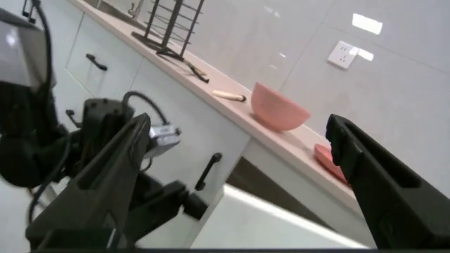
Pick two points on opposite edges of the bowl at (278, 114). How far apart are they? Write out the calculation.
Physical size ≈ 12.2 cm
Opposite edges: (251, 97), (298, 126)
Size in the image = √((298 - 251)² + (126 - 97)²) = 55 px
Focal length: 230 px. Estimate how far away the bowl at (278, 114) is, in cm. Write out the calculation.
Depth = focal length · physical size / size in the image = 230 · 12.2 / 55 = 51.0 cm
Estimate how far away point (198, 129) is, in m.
0.530
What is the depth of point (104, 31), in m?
0.744
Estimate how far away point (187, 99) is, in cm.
54.8
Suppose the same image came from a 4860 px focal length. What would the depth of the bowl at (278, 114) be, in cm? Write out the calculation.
Depth = focal length · physical size / size in the image = 4860 · 12.2 / 55 = 1078.0 cm
